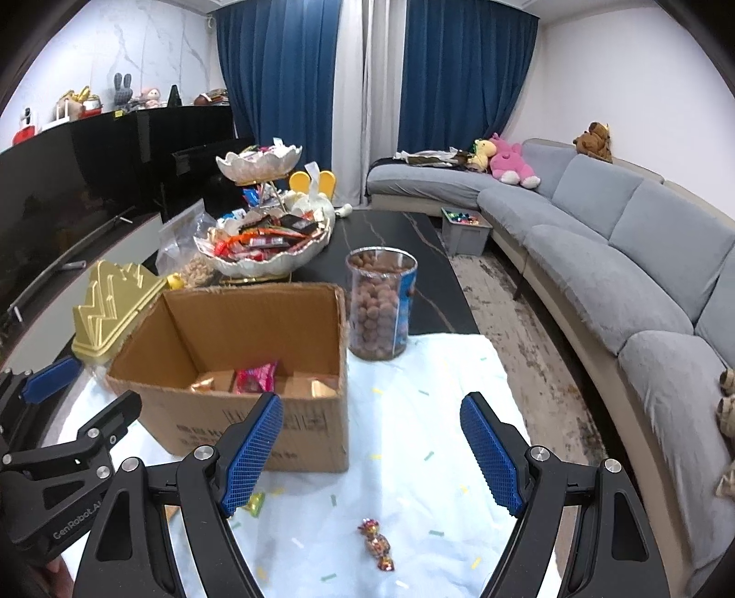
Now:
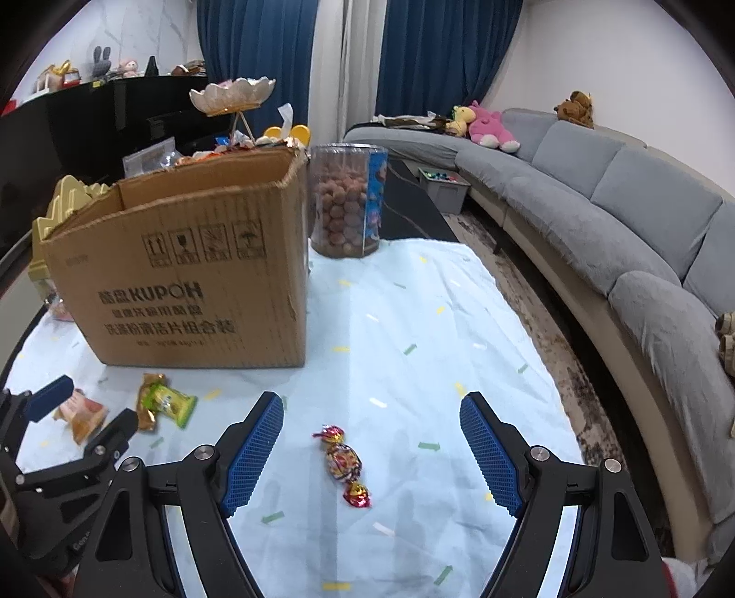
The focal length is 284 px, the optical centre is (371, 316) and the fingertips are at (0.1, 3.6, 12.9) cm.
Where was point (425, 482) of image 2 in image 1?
[431, 555]
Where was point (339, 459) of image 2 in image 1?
[375, 544]
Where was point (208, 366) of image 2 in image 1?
[271, 468]
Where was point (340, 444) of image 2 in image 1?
[376, 533]
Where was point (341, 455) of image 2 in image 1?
[377, 542]
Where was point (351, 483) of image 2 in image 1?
[382, 557]
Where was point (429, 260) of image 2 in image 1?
[450, 362]
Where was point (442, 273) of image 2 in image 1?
[460, 377]
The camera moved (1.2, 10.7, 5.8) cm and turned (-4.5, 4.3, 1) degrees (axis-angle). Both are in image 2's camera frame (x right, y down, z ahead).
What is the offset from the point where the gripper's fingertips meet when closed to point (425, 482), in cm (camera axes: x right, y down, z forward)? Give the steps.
Match in image 1: (431, 555)
Lens distortion: too large to triangulate
Estimated depth ~ 16.2 cm
Right of the camera ~ 3.5 cm
Down from the camera ~ 10.9 cm
From the fingertips = (right, down, depth) - fingertips = (3.5, 10.9, 16.2) - (0.1, 3.6, 12.9) = (3.4, 7.3, 3.3) cm
Between the fingers? no
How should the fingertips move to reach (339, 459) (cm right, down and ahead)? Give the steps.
Match in image 1: (375, 544)
Lens distortion: too large to triangulate
Estimated depth ~ 16.0 cm
Right of the camera ~ -2.0 cm
Down from the camera ~ 8.8 cm
From the fingertips = (right, down, depth) - fingertips = (-2.0, 8.8, 16.0) - (0.1, 3.6, 12.9) = (-2.1, 5.2, 3.1) cm
Between the fingers? no
